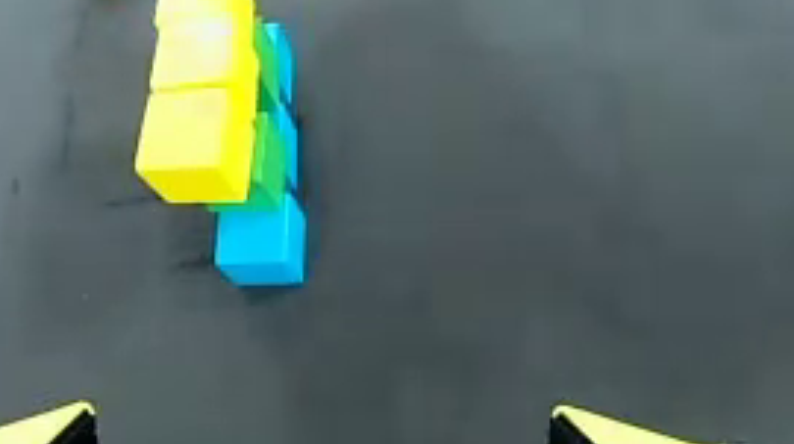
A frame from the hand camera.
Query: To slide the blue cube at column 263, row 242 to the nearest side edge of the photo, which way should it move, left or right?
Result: Left.
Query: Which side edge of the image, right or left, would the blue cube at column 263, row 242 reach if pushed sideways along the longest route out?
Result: Right.
